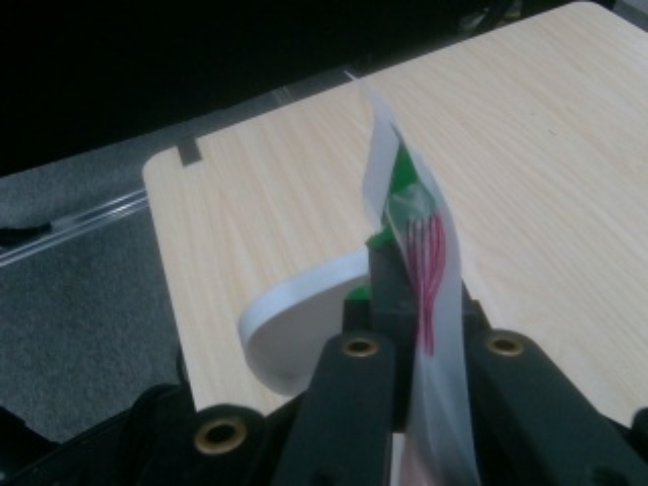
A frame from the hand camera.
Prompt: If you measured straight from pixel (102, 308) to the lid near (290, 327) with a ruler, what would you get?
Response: ~108.3 cm

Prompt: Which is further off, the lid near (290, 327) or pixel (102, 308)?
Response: pixel (102, 308)

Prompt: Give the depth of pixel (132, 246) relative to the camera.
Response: ~120.4 cm

